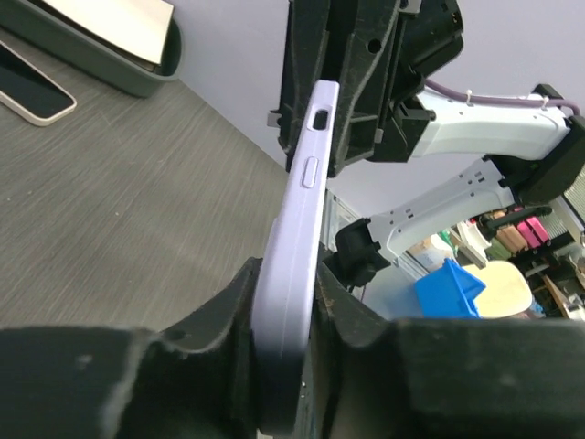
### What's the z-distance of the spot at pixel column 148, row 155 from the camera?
about 533 millimetres

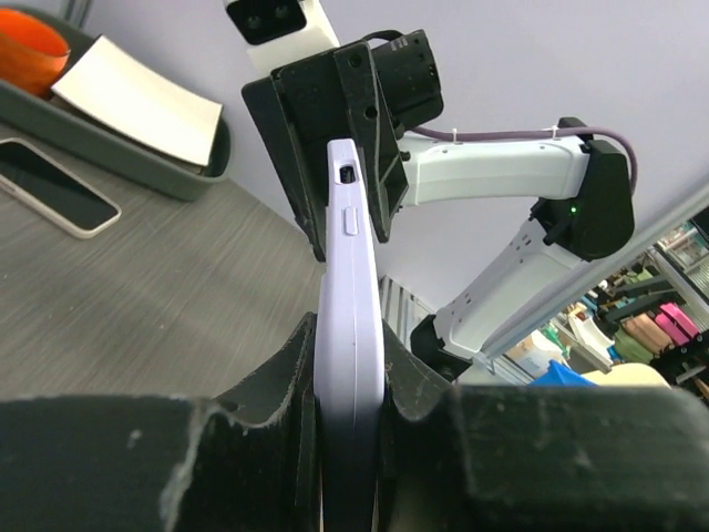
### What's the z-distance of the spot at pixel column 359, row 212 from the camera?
about 121 millimetres

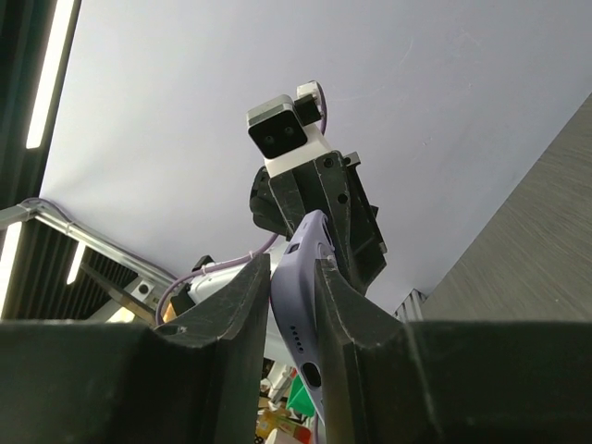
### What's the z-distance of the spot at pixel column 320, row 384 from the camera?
about 139 millimetres

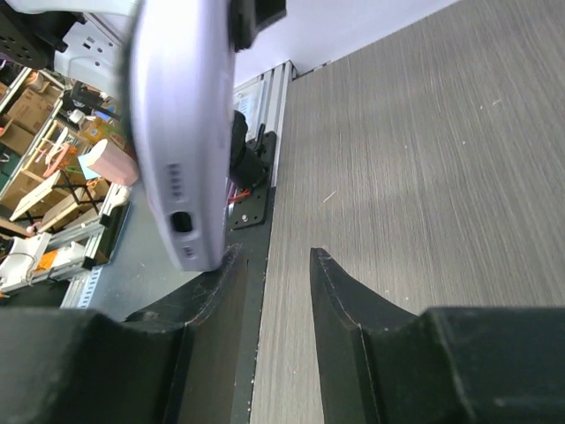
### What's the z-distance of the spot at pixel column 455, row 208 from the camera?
about 391 millimetres

